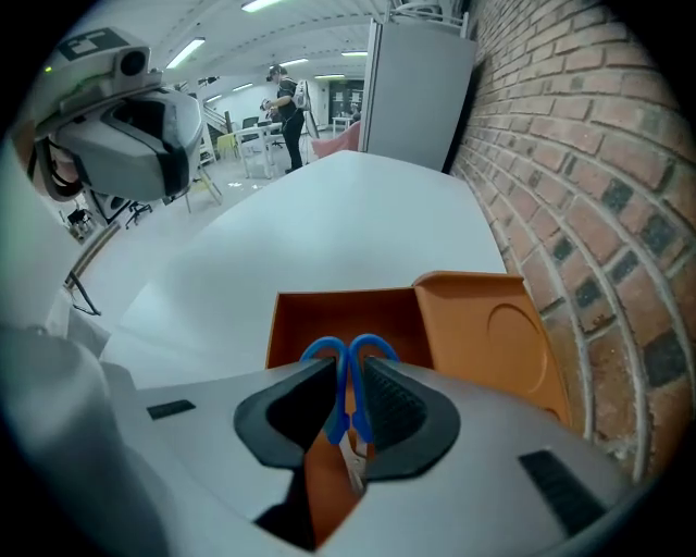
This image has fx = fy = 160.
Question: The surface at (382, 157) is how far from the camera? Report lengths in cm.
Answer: Roughly 65.5 centimeters.

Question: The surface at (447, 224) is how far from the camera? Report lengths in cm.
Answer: Roughly 33.8 centimeters.

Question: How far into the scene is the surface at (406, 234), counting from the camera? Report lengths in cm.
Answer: Roughly 29.6 centimeters.

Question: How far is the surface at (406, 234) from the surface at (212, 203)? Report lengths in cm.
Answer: Roughly 288.5 centimeters.

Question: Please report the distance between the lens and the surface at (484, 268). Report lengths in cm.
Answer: Roughly 26.7 centimeters.

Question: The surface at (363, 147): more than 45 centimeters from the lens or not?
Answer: Yes.

